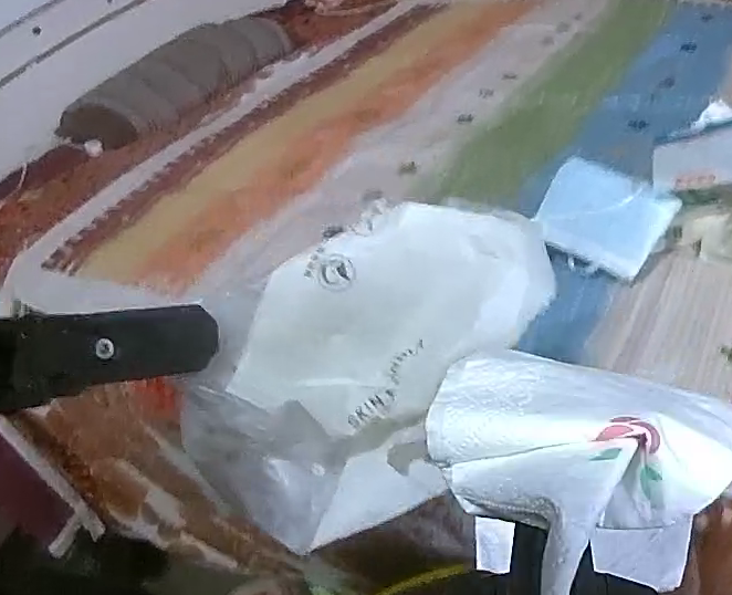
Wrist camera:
Q: Is pixel [313, 59] out past 46 cm from the camera? (yes/no)
A: Yes
Q: what is distance of pixel [353, 251] to the camera
A: Estimated at 18.3 cm.
Q: how far is the white paper napkin at [586, 441] from pixel [144, 100] in real life
A: They're about 103.6 cm apart.
